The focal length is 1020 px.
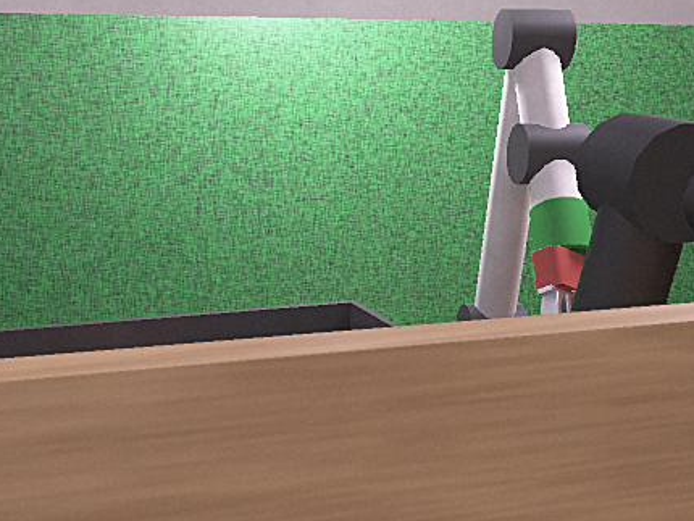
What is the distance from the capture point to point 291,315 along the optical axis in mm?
1342

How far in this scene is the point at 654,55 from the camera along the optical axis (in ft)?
6.512

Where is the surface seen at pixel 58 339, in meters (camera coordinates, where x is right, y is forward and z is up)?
(-0.351, 1.215, -0.096)

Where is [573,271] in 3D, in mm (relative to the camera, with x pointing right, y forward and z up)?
(245, 1138, -13)

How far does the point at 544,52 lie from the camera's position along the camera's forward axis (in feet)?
3.988

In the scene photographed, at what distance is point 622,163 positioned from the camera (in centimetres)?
76.6

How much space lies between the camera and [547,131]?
3.916 ft

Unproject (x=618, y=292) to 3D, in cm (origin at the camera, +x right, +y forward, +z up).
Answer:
(20.3, 78.9, -2.5)

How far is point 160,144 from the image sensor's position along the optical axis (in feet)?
5.400

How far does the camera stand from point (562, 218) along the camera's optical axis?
3.791ft

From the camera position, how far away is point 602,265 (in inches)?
31.32

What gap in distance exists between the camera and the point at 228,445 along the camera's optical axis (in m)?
0.298

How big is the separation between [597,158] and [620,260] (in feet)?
0.265

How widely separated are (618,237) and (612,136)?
0.079m
